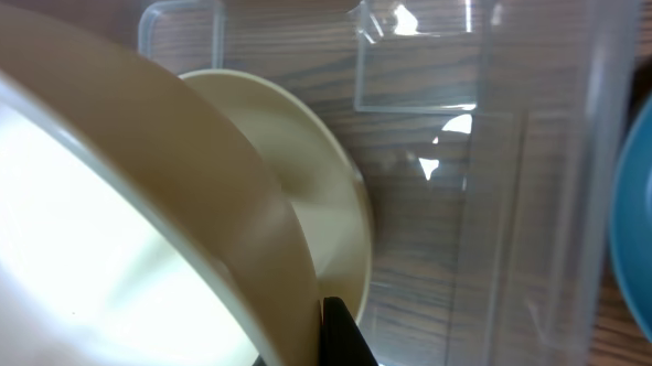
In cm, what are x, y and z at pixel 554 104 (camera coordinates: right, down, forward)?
(12.0, -4.2, 19.2)

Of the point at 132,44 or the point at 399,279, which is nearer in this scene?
the point at 399,279

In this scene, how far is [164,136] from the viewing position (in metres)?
0.06

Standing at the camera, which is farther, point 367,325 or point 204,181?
point 367,325

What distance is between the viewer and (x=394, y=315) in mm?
227

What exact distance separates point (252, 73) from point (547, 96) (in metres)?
0.18

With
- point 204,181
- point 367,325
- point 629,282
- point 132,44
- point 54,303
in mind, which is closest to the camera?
point 204,181

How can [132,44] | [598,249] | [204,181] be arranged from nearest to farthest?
[204,181]
[598,249]
[132,44]

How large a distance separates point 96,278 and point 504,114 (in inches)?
8.32

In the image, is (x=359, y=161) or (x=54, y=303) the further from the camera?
(x=359, y=161)

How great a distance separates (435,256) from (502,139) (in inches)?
3.03

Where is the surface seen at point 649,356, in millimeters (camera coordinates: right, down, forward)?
(164, 88, 186)

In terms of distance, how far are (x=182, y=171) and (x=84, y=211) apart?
3.33 inches

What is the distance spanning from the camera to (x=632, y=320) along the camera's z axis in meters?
0.19

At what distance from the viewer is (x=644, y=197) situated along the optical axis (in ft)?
0.58

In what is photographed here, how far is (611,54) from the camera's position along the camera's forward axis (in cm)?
18.3

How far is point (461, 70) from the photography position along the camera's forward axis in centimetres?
20.6

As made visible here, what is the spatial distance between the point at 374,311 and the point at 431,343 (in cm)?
3.9

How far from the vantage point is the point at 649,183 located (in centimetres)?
17.7

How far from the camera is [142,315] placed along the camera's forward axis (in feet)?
0.45

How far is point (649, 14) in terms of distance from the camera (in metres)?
0.18

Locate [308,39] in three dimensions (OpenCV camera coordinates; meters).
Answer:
(-0.012, -0.093, 0.232)

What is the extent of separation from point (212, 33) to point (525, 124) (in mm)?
212
